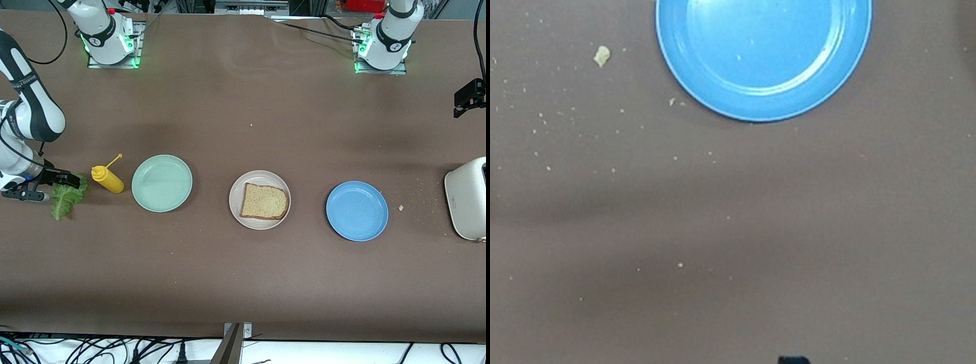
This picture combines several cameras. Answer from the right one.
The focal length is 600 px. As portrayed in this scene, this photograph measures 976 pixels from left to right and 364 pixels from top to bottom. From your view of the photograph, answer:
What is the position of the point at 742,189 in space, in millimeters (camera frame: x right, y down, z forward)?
(8, 7, 612)

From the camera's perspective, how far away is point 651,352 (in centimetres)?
63.9

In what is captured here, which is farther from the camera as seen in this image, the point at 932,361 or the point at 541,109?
the point at 932,361

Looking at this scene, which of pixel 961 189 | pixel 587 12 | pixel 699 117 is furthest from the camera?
pixel 961 189

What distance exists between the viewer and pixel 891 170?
628 millimetres

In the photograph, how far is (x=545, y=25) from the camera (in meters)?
0.55

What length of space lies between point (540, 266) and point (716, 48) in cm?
28.6

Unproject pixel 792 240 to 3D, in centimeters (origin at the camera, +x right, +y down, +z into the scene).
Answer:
(5.8, 5.9, 63.1)

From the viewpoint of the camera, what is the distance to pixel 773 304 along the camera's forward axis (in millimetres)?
644

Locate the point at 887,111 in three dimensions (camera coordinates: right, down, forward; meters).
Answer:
(0.150, -0.071, 0.613)

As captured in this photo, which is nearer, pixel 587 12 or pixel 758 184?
pixel 587 12

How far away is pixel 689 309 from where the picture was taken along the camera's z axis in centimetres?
63.4

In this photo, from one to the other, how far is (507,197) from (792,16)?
1.090 ft

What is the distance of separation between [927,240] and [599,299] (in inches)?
13.49

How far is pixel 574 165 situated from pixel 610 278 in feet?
0.41

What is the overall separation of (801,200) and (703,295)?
14.2cm

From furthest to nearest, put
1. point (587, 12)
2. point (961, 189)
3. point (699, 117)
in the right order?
point (961, 189) > point (699, 117) > point (587, 12)

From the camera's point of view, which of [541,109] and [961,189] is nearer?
[541,109]

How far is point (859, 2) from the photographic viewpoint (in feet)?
1.85

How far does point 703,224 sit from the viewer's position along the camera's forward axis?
614 mm

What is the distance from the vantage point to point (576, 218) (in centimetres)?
59.6

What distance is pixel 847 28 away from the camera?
574mm

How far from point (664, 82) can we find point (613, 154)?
0.288 ft
